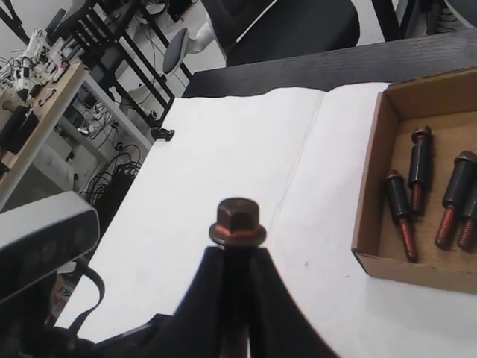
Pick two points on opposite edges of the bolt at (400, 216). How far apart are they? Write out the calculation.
Real size ≈ 1.4 cm
Edge pixels: (393, 218), (410, 215)
Apparent size = √((410 - 393)² + (218 - 215)²) = 17 px
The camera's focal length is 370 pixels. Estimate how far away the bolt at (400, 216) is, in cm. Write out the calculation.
Distance = focal length × real size / apparent size = 370 × 1.4 / 17 = 30.5 cm
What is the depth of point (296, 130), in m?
0.467
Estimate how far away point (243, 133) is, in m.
0.522
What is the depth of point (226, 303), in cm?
10.7
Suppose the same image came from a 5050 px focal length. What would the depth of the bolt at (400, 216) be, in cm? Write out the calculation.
Distance = focal length × real size / apparent size = 5050 × 1.4 / 17 = 415.9 cm
